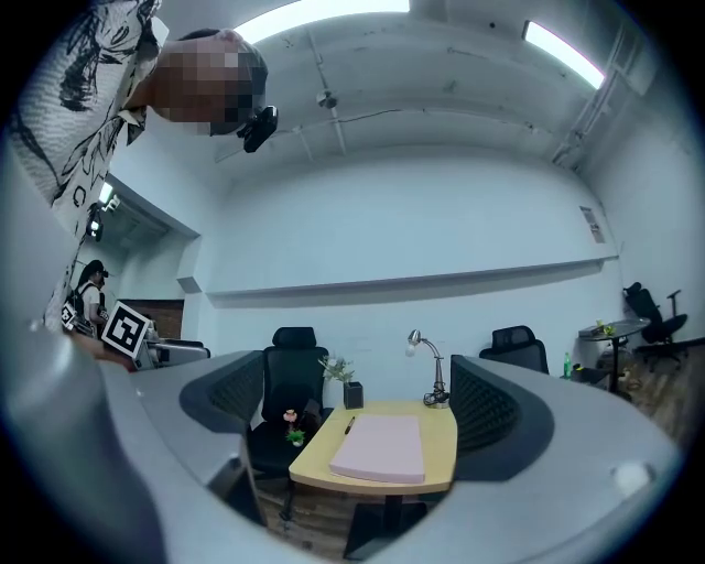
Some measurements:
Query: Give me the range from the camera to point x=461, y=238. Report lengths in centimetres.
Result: 118.0 centimetres.
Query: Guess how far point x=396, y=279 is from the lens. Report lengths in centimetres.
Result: 119.7 centimetres.
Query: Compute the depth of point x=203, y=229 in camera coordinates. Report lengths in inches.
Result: 59.2 inches.
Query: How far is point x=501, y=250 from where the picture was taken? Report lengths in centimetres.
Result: 108.8 centimetres.
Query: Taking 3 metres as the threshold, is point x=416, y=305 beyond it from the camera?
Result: No.
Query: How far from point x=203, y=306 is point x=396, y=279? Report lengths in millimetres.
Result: 1969 millimetres.
